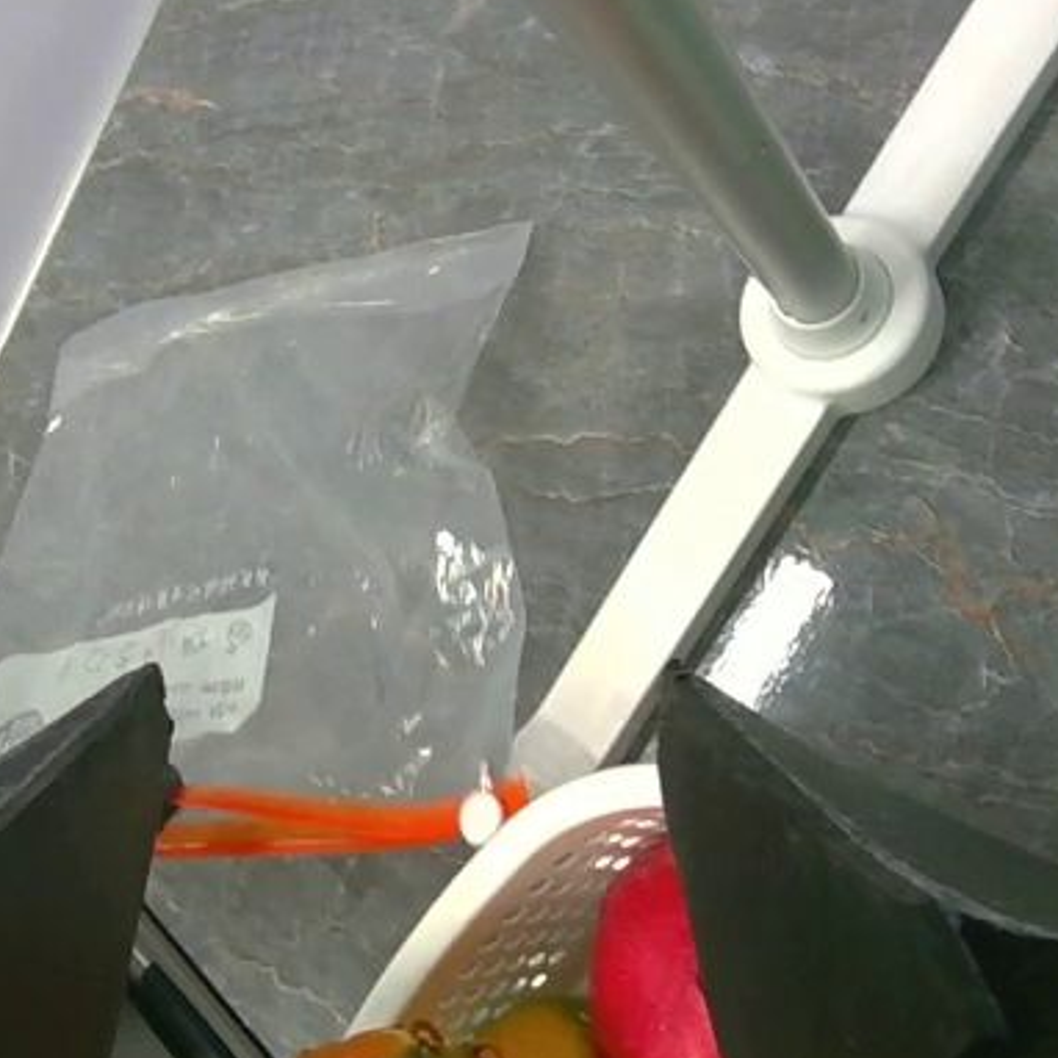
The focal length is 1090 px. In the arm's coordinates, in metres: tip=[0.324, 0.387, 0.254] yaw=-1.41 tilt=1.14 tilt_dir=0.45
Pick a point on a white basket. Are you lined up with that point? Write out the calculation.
White basket: at (505, 937)
Where the gripper would land if lowered vertically: (811, 726)
Offset right in the picture ≈ -0.077 m
Offset up in the picture ≈ -0.061 m
Picture right, in the arm's axes = (cos(yaw), sin(yaw)) = (cos(-1.41), sin(-1.41)) = (0.160, -0.987)
Picture up, in the arm's axes = (-sin(yaw), cos(yaw)) = (0.987, 0.160)
Move = offset right * picture right + offset up * picture up = -0.077 * (0.160, -0.987) + (-0.061) * (0.987, 0.160) = (-0.073, 0.066) m
Target = tip + move = (0.324, 0.387) + (-0.073, 0.066) = (0.251, 0.453) m
Distance to move = sqrt((-0.073)^2 + 0.066^2) = 0.098 m
Lined up (within 0.02 m)? 0.098 >= 0.02, so no
